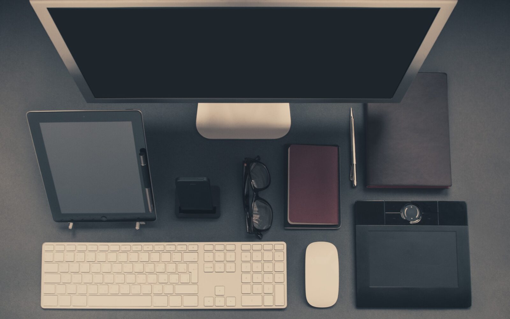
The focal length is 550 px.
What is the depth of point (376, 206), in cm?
96.8
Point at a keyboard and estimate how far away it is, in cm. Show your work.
Pixel: (163, 276)
Edges: (40, 276), (285, 274)
Apparent size = √((285 − 40)² + (276 − 274)²) = 245 px
Real size ≈ 42.6 cm
Distance = focal length × real size / apparent size = 550 × 42.6 / 245 = 95.6 cm
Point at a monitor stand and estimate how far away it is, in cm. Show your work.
Pixel: (243, 120)
Edges: (196, 120), (289, 120)
Apparent size = 289 − 196 = 93 px
Real size ≈ 16.3 cm
Distance = focal length × real size / apparent size = 550 × 16.3 / 93 = 96.4 cm
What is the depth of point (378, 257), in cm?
95.9
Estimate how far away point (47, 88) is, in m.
1.006
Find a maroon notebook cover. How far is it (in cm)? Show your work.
Pixel: (312, 185)
Edges: (312, 145), (312, 223)
Apparent size = 223 − 145 = 78 px
Real size ≈ 13.8 cm
Distance = focal length × real size / apparent size = 550 × 13.8 / 78 = 97.3 cm
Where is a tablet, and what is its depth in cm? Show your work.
Pixel: (94, 164)
Edges: (28, 112), (155, 219)
Apparent size = √((155 − 28)² + (219 − 112)²) = 166 px
Real size ≈ 28.1 cm
Distance = focal length × real size / apparent size = 550 × 28.1 / 166 = 93.1 cm
